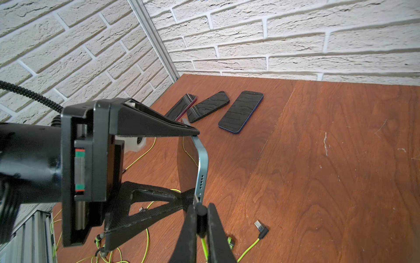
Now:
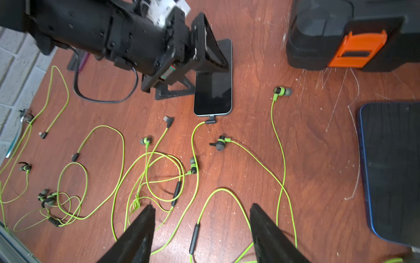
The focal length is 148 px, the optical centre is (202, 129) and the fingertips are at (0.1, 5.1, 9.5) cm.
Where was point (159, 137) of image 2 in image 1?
[246, 247]
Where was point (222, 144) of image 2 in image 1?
out of view
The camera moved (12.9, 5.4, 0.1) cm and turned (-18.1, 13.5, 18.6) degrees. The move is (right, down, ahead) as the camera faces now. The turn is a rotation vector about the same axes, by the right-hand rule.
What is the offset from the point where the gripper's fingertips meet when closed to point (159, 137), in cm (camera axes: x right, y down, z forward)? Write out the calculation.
Same point in image 1: (246, 247)
Lens distortion: small
Corrected for the turn = (246, 247) rotated by (18.1, -13.5, -18.6) degrees = (228, 170)
Disparity in x = 228 - 159 = 69 px
Pixels from centre = 228 - 202 = 26 px
Depth = (focal length * move right - pixels from centre * move ahead) / disparity = (148 * 12.9 - 26 * 0.1) / 69 = (1909.2 - 2.6) / 69 = 1906.6 / 69 = 27.6 cm
Right of the camera = (x - centre x) * depth / focal length = (159 - 202) * 27.6 / 148 = -8.0 cm
Down from the camera = (y - centre y) * depth / focal length = (137 - 129) * 27.6 / 148 = 1.5 cm
From the fingertips = (right, down, depth) - fingertips = (-8.0, 1.5, 27.6) - (0.1, 5.1, 9.5) = (-8.1, -3.6, 18.1) cm
Would closing now pinch that exact spot? no
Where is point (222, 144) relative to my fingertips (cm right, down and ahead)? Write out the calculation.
Same point in image 1: out of view, so can't triangulate
Depth ≈ 22.8 cm
Right of the camera = (x - centre x) * depth / focal length = (222 - 202) * 22.8 / 148 = 3.1 cm
Down from the camera = (y - centre y) * depth / focal length = (144 - 129) * 22.8 / 148 = 2.3 cm
From the fingertips = (right, down, depth) - fingertips = (3.1, 2.3, 22.8) - (0.1, 5.1, 9.5) = (3.0, -2.8, 13.3) cm
Would closing now pinch that exact spot? no
